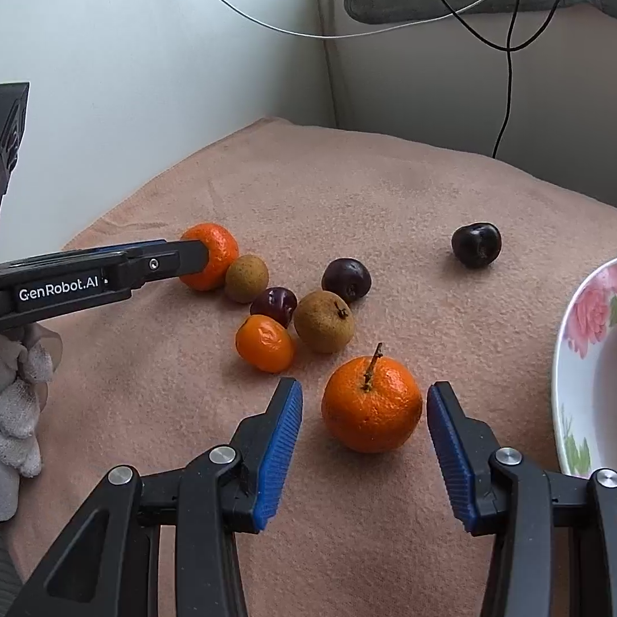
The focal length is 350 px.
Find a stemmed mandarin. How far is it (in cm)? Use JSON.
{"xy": [371, 403], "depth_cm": 11.6}
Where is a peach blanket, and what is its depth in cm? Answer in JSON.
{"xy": [416, 192], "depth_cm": 24.5}
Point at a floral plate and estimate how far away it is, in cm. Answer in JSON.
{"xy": [595, 328], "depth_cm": 12.9}
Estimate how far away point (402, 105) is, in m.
0.426
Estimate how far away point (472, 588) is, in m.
0.087
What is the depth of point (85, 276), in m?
0.099
